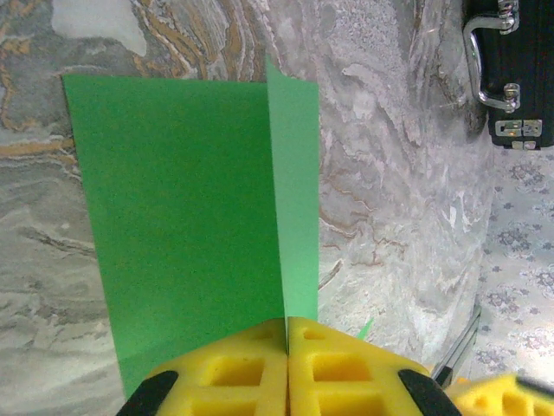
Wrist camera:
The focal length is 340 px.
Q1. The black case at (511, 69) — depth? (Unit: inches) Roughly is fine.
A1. approx. 12 in

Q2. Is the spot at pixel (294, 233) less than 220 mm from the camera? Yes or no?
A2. yes

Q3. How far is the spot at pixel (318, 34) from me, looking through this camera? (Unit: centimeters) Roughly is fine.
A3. approx. 14 cm

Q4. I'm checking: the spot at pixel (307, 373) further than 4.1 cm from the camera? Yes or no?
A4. yes

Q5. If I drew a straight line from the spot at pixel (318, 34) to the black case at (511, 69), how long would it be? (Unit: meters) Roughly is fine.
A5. approx. 0.26 m

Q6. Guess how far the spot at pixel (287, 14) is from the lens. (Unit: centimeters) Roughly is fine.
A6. approx. 13 cm

